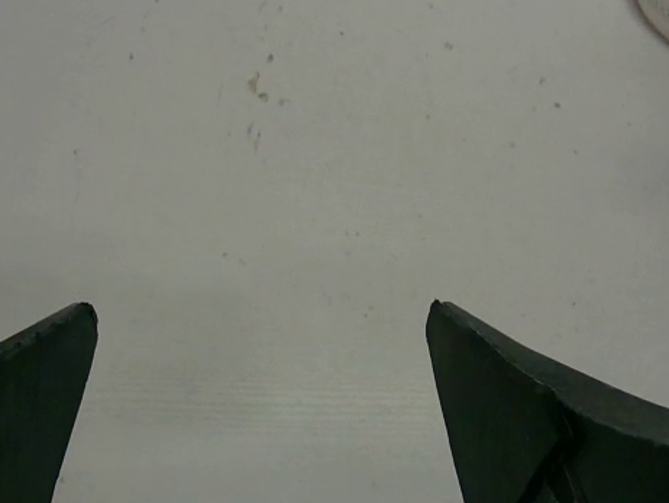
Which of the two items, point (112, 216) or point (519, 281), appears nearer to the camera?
point (112, 216)

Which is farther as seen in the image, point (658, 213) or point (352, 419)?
point (658, 213)

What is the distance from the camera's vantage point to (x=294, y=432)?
1.124 ft

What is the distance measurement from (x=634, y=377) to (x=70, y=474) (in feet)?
1.24

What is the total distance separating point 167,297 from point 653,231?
15.35 inches

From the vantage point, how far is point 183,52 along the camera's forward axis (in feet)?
1.38

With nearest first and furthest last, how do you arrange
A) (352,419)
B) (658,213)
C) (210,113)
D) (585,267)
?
(352,419), (210,113), (585,267), (658,213)

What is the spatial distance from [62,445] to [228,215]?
0.27 metres

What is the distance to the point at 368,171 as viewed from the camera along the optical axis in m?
0.42

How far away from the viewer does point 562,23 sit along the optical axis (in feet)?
1.78

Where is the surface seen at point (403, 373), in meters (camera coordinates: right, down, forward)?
(0.044, 0.078, 0.374)

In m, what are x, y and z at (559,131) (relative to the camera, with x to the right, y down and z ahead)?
(0.193, -0.104, 0.489)

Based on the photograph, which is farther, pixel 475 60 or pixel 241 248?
pixel 475 60

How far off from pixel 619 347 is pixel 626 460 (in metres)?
0.40

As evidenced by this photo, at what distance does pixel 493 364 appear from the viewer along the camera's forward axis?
0.11 meters

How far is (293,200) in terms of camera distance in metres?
0.40

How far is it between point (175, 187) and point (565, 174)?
314mm

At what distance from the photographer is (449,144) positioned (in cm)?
45.3

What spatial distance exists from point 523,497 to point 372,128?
0.37m

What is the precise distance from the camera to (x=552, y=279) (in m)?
0.43

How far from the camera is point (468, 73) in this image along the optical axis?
487mm

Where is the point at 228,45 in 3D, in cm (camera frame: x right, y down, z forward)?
(-8.4, -16.3, 43.3)

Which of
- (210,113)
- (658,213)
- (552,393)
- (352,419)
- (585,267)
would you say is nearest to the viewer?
(552,393)
